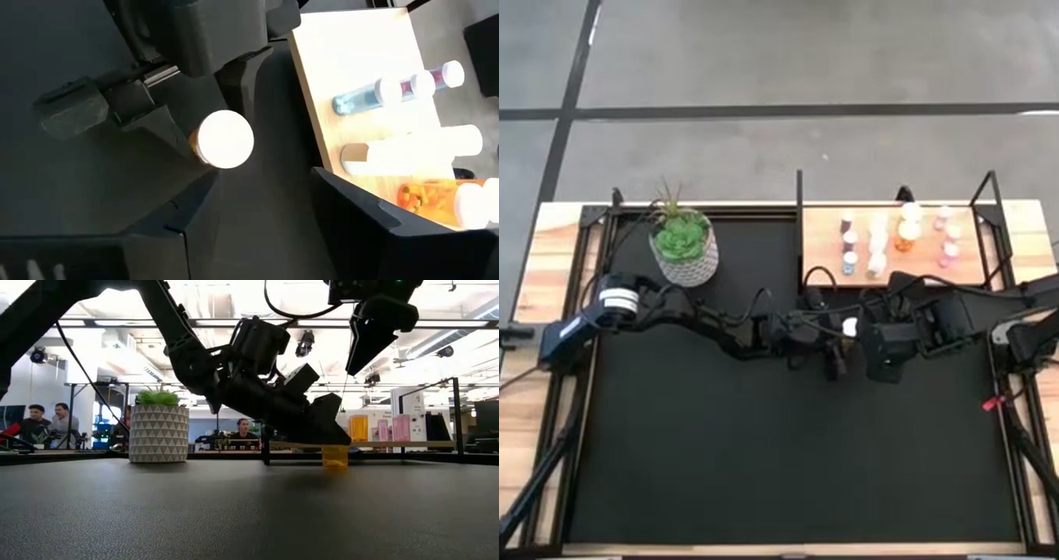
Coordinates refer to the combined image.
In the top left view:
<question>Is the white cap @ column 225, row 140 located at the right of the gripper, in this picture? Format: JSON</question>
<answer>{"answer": false}</answer>
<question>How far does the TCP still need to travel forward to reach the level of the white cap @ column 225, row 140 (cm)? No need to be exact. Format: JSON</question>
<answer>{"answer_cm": 8}</answer>
